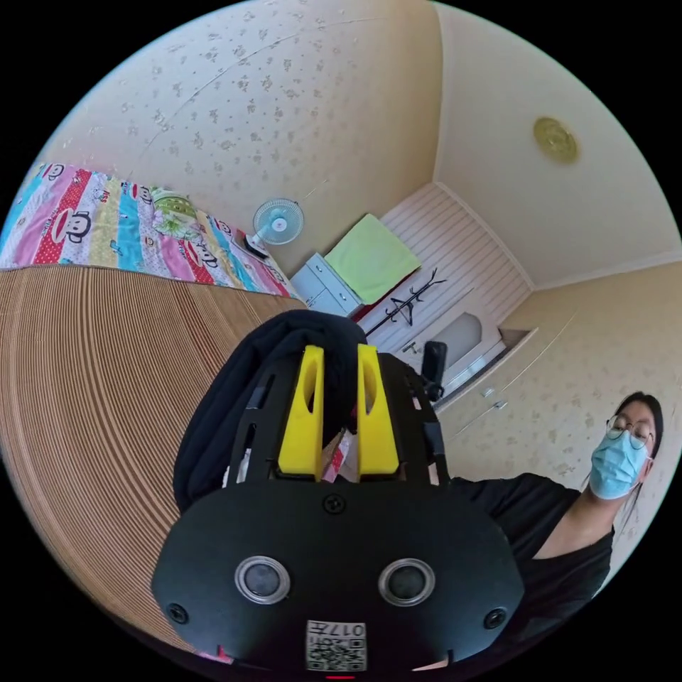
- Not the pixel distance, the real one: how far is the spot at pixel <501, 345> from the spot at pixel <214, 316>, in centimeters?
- Around 293.5 centimeters.
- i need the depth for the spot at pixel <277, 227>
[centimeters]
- The spot at pixel <277, 227> sits about 112.8 centimeters away.
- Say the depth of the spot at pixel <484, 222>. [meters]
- I'd estimate 2.027 meters.
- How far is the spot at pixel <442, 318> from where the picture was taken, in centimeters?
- Estimated at 228.8 centimeters.
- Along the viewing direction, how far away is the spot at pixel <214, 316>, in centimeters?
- The depth is 56.1 centimeters.
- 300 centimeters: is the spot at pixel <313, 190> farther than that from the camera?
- nope
